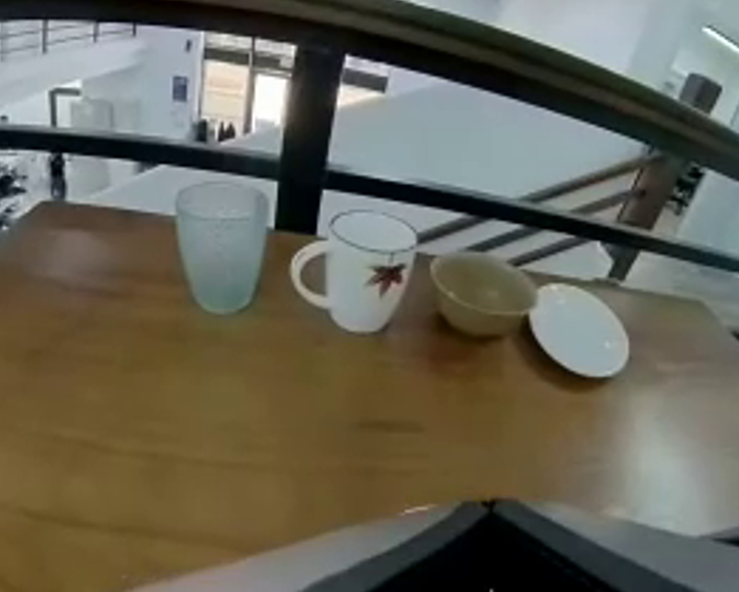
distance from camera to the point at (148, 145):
533 mm
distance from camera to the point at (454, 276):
443 mm
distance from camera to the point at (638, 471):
294 mm
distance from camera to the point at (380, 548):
83 mm
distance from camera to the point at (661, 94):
471 mm
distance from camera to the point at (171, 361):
336 mm
